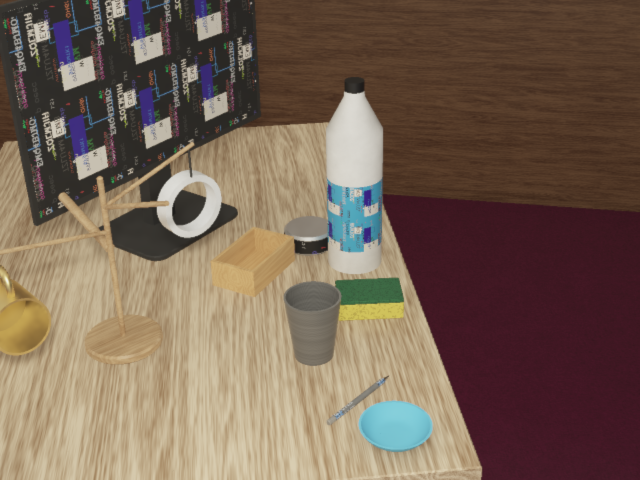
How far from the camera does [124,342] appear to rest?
1307 mm

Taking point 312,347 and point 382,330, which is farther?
point 382,330

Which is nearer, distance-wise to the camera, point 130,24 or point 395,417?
point 395,417

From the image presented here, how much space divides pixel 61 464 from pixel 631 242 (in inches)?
108.74

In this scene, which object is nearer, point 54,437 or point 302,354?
point 54,437

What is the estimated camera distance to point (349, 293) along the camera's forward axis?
1.371 meters

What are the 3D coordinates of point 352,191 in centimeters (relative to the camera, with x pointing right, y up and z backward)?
(5.0, 7.4, -141.3)

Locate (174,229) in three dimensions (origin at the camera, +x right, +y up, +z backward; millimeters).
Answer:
(-208, 15, -1315)

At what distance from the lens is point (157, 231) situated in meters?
1.604

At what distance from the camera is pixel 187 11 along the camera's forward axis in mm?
1532

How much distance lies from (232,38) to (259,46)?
202.7 centimetres

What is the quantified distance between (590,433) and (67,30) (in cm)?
181.7

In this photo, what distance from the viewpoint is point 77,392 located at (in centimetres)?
123.3

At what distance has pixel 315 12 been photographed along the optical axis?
351.7 cm

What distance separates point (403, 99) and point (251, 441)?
2633mm

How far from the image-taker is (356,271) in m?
1.482

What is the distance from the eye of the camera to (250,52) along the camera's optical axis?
169.4 centimetres
